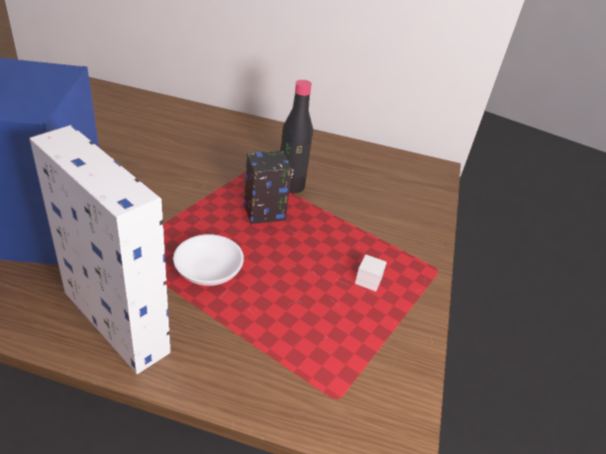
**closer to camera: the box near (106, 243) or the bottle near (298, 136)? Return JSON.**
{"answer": "box"}

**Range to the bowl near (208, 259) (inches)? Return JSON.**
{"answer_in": 37.5}

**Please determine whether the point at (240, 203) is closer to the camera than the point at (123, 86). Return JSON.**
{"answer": true}

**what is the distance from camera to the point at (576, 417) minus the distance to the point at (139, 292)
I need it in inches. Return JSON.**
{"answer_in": 42.9}

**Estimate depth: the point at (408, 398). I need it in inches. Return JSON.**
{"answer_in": 31.2}

